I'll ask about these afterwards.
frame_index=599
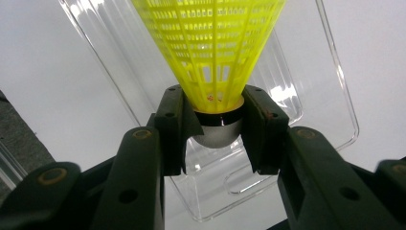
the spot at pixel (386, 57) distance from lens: 25 cm
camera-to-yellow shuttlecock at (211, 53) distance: 8 cm
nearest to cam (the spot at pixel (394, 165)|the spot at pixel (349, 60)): The spot at pixel (394, 165)
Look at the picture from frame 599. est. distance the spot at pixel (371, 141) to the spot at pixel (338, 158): 28 cm
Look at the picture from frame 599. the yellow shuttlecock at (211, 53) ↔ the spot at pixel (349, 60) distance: 24 cm
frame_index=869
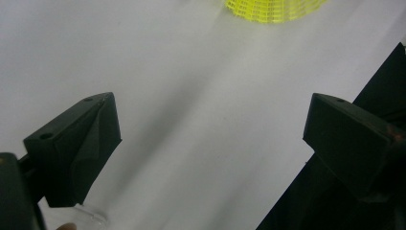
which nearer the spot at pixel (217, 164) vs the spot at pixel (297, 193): The spot at pixel (217, 164)
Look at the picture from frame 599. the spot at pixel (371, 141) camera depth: 27 cm
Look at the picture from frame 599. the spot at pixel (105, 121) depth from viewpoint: 22 cm
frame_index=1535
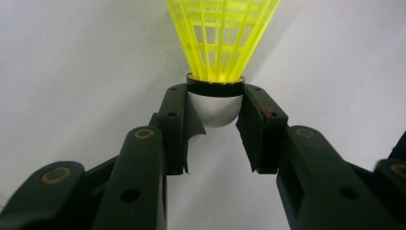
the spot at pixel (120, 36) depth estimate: 12 cm
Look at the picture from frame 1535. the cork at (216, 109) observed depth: 10 cm
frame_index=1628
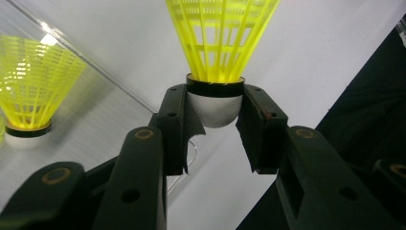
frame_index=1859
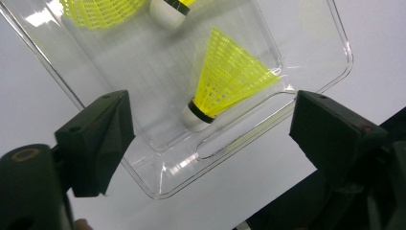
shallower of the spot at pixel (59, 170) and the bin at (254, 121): The spot at pixel (59, 170)
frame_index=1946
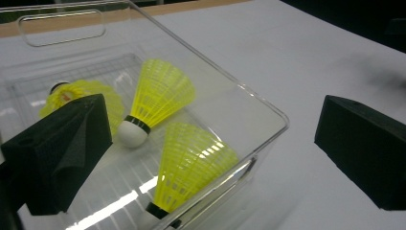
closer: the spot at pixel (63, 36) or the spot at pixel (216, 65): The spot at pixel (216, 65)
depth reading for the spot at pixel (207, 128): 24 cm
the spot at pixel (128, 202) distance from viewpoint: 17 cm
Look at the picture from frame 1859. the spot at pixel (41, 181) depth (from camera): 5 cm
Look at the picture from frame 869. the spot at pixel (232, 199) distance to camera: 19 cm
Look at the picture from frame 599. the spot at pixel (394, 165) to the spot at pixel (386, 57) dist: 26 cm
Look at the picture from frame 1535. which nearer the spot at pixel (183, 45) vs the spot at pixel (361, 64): The spot at pixel (183, 45)
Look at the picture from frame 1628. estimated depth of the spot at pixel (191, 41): 9 cm
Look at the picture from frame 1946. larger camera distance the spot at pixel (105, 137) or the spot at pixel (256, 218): The spot at pixel (256, 218)
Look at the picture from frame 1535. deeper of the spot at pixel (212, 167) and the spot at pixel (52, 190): The spot at pixel (212, 167)
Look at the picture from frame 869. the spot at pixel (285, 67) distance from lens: 18 cm
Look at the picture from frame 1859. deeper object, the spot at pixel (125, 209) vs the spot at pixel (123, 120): The spot at pixel (125, 209)
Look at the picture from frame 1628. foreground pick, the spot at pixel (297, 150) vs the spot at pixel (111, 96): The spot at pixel (297, 150)
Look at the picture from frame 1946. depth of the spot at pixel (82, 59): 28 cm
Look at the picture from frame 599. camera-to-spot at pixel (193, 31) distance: 7 cm
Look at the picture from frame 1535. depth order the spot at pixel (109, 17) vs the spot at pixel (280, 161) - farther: The spot at pixel (109, 17)
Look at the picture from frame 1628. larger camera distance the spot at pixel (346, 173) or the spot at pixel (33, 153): The spot at pixel (33, 153)
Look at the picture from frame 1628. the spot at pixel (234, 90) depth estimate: 10 cm
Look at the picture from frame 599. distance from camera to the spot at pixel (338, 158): 6 cm
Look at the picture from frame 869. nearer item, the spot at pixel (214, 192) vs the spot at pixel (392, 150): The spot at pixel (392, 150)
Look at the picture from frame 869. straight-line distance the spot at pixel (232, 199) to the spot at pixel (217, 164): 4 cm
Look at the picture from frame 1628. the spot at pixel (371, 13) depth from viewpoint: 25 cm
